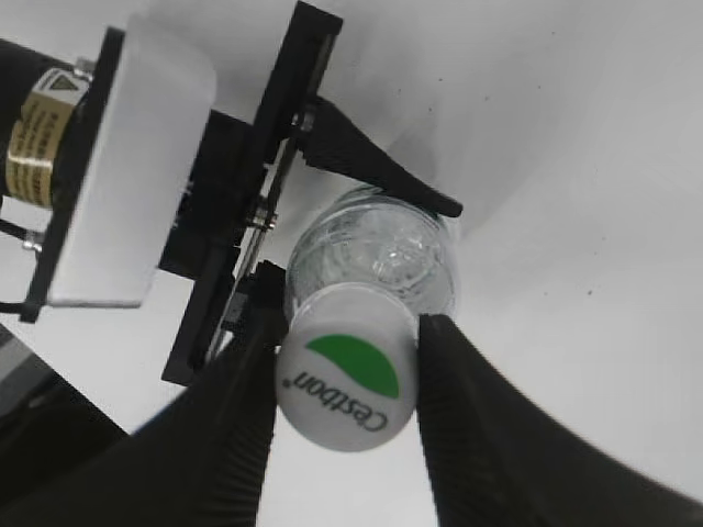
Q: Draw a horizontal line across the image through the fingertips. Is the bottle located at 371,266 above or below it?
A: Above.
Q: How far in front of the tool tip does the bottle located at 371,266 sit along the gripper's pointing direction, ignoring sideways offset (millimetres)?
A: Around 47 millimetres.
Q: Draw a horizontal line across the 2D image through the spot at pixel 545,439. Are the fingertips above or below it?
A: Above.
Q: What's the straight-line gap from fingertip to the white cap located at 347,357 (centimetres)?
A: Around 1.1 centimetres.
